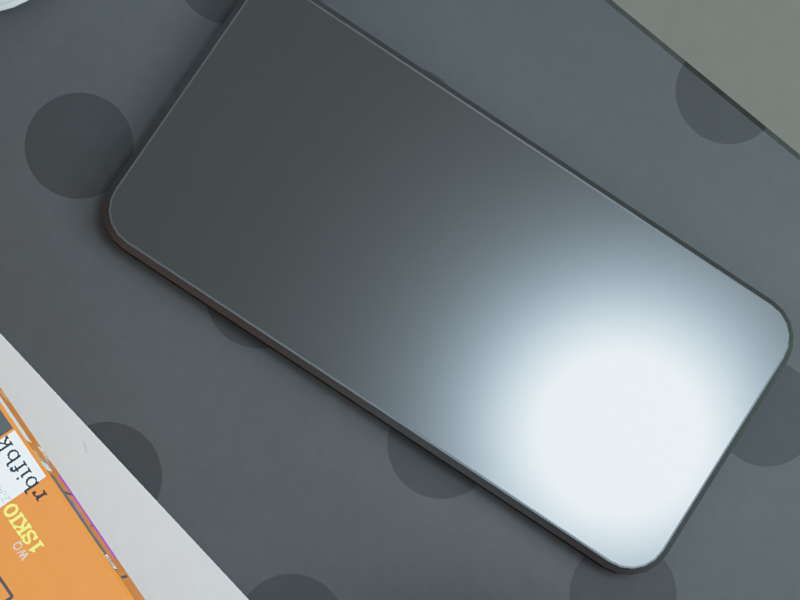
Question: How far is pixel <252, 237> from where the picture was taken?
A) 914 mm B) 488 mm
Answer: B)

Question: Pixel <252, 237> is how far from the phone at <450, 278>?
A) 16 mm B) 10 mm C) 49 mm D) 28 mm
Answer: C)

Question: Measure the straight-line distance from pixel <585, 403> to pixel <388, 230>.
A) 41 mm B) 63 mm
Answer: B)

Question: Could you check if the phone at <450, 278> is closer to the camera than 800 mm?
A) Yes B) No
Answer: A)

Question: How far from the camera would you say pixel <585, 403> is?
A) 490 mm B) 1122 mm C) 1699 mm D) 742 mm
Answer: A)

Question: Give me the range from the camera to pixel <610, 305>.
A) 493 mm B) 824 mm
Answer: A)

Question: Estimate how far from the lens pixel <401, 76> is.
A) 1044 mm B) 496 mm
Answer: B)

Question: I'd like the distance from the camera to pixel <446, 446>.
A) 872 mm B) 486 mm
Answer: B)

